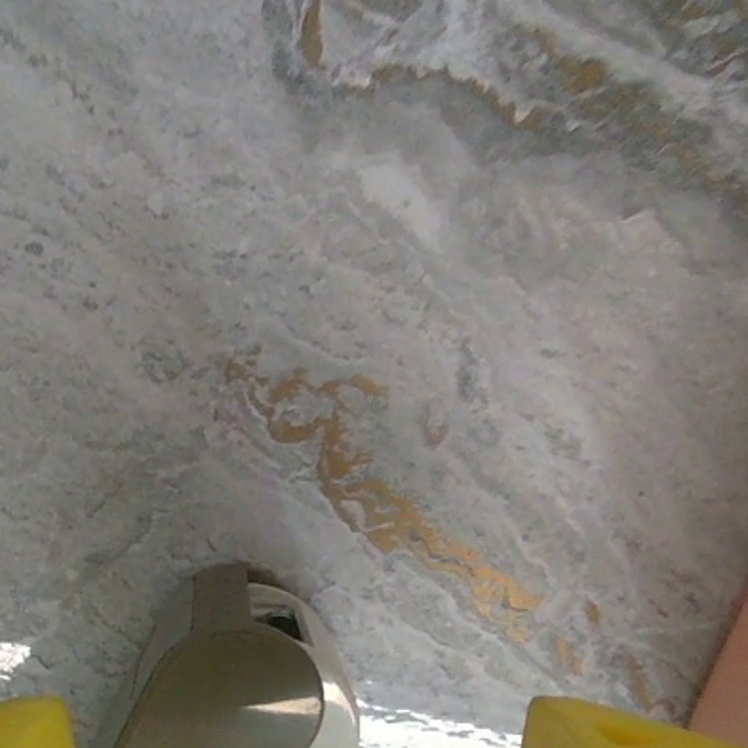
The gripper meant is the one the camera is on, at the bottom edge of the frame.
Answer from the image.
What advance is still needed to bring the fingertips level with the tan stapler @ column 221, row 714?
1.2 cm from the fingertips.
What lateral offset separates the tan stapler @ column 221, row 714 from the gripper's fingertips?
Just about 1.1 cm to the left.
